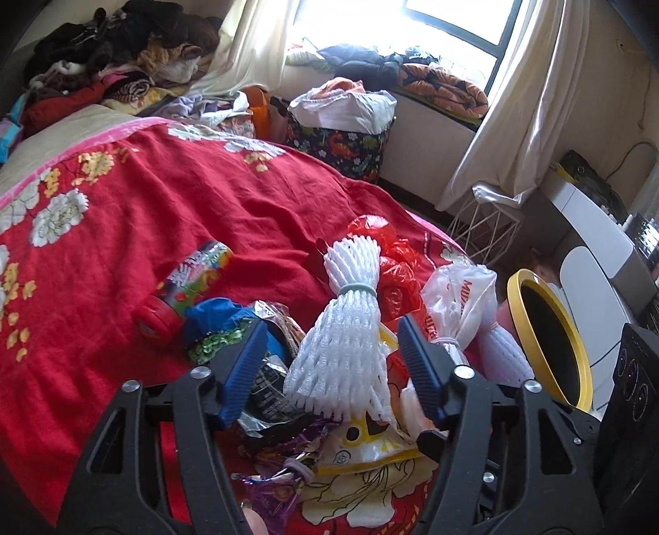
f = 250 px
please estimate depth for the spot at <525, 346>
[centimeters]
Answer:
The camera is 21.2 centimetres from the spot at <525, 346>.
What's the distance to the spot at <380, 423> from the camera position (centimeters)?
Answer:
The spot at <380, 423> sits about 13.6 centimetres away.
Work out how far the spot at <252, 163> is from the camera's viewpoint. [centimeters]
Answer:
I'd say 34.8 centimetres.
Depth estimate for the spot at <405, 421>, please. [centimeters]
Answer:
13.8 centimetres from the camera.
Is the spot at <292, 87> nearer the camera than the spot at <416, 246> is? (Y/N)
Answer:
N
